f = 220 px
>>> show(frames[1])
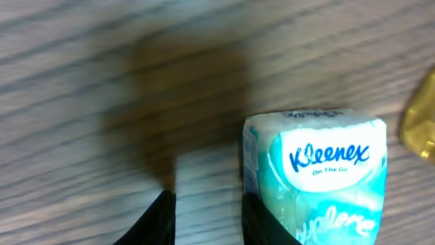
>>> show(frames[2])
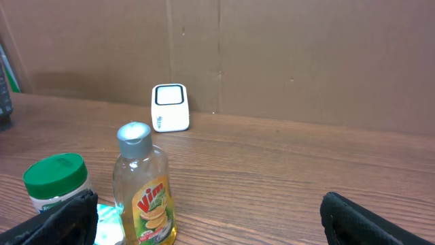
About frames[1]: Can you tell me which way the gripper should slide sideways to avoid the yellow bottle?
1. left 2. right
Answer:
1
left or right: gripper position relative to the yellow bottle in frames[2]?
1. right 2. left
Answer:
1
